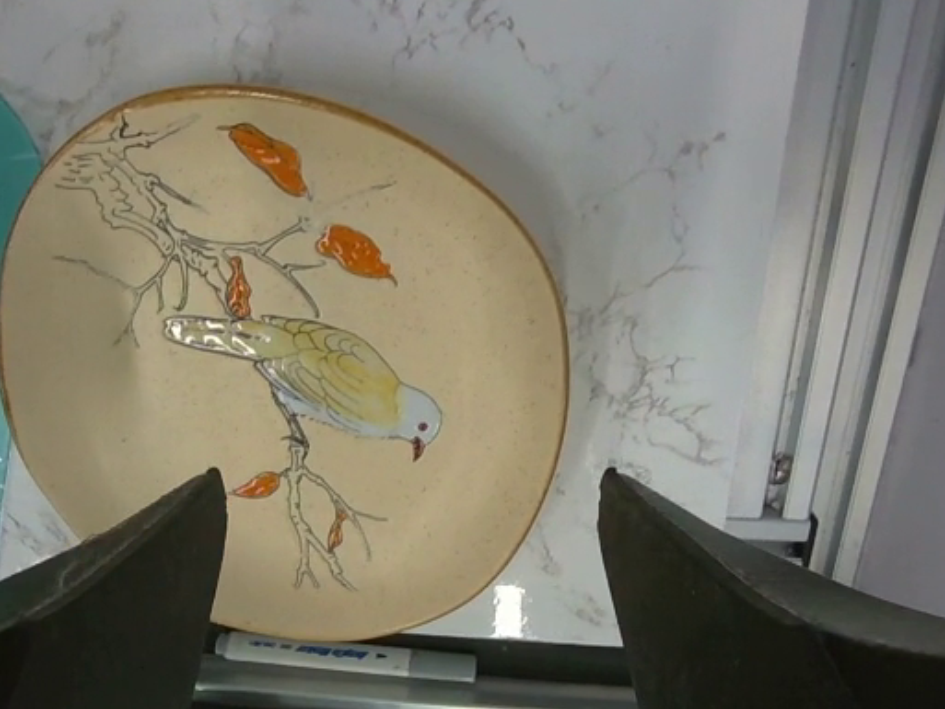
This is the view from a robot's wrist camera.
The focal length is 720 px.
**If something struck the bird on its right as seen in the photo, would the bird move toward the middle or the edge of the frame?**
the edge

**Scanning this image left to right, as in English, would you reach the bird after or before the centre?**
before

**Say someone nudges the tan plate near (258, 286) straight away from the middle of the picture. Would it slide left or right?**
left

